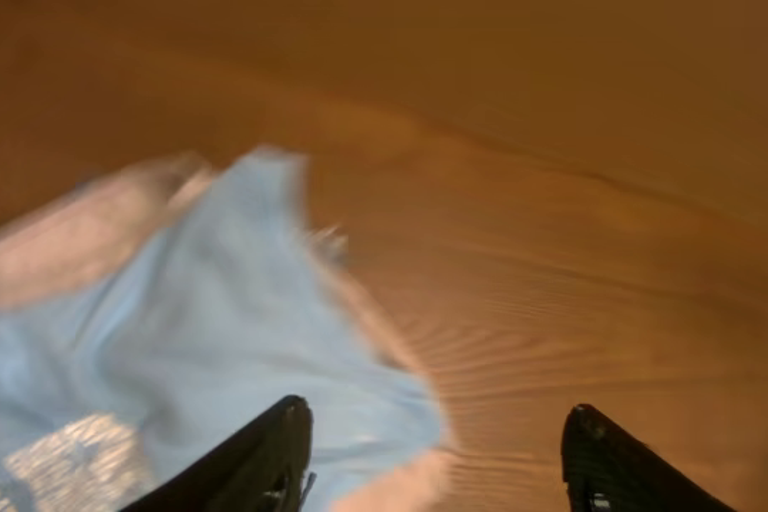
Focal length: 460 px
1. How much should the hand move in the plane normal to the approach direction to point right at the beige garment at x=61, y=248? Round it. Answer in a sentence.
Go 22cm left and 4cm down.
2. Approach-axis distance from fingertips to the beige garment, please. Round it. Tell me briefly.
Looks like 16cm.
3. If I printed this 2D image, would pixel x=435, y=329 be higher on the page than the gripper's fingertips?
Yes.
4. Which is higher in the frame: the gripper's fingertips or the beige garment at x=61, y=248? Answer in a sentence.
In the frame, the beige garment at x=61, y=248 appears higher than the gripper's fingertips.
